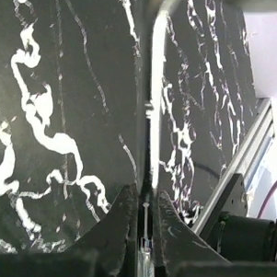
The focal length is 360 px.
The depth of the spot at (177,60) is 35 cm.
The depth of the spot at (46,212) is 22 cm.
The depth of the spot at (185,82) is 37 cm.
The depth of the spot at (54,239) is 22 cm.
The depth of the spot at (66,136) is 23 cm.
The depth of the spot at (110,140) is 27 cm.
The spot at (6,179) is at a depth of 20 cm.
